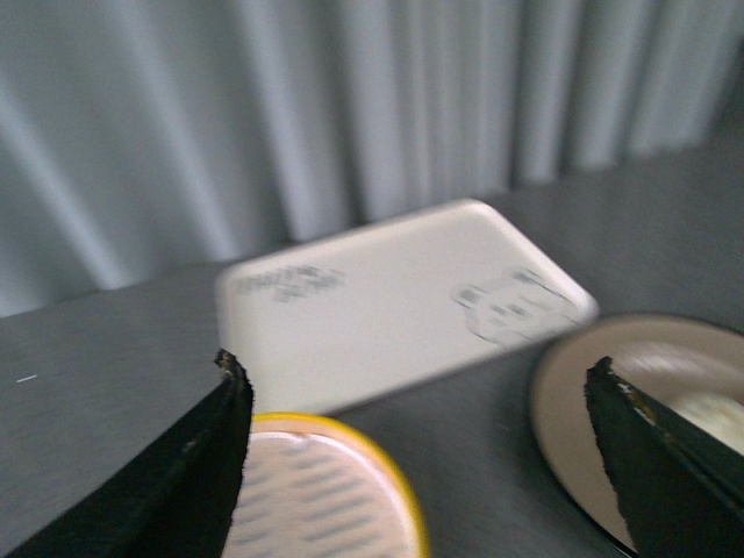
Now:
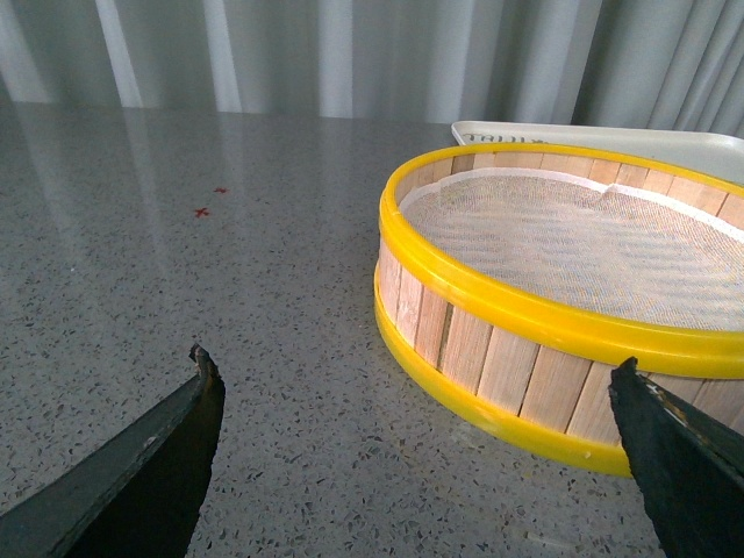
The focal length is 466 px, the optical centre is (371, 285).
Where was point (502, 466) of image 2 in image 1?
out of view
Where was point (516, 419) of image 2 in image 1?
out of view
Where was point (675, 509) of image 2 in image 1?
on the gripper
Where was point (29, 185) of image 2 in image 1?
out of view
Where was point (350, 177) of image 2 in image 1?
[112, 414]
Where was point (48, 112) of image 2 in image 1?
out of view
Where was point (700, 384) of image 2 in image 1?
out of view
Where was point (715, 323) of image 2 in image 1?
out of view
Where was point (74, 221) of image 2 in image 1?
out of view
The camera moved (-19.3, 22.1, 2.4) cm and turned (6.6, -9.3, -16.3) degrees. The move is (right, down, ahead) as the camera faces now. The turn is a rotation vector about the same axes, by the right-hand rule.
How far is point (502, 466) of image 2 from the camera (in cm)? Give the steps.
Match in image 1: out of view, so can't triangulate
Depth: about 18.1 cm
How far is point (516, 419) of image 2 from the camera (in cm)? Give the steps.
Match in image 1: out of view, so can't triangulate
Depth: about 18.0 cm
